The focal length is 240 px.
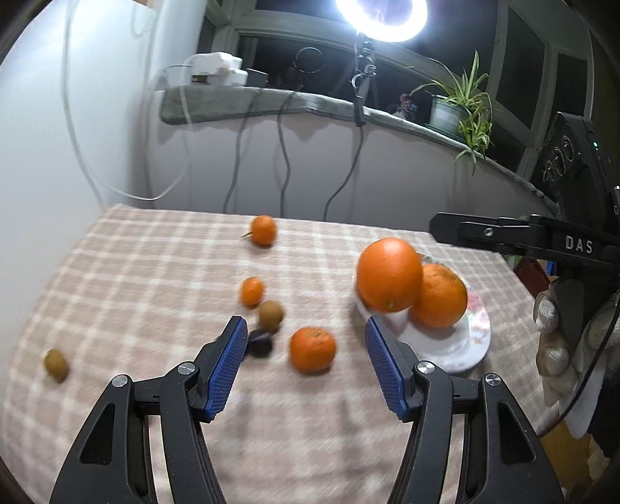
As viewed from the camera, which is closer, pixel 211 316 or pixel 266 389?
pixel 266 389

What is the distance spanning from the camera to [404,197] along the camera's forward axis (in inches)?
23.13

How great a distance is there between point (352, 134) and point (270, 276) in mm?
375

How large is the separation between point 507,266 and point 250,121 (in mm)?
643

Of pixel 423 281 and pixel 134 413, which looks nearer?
pixel 134 413

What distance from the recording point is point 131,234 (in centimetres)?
27.2

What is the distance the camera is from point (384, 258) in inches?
7.83

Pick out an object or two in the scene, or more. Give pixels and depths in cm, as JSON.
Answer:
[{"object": "tabletop", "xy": [153, 272], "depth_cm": 23.1}]

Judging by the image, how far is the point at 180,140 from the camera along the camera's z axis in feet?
1.393

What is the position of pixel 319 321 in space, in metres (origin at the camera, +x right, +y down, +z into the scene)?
(0.009, 0.068, 0.231)

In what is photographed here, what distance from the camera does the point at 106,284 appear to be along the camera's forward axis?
0.197m

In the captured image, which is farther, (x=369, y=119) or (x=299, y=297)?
(x=369, y=119)

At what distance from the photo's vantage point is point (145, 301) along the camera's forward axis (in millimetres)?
199

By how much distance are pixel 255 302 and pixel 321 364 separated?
8.9cm

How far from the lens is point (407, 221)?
0.636 m

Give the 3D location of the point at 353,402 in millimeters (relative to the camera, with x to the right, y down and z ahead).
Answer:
(36, 120, 165)

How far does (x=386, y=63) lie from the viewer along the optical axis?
3.076 feet

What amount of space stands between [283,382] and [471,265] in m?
0.395
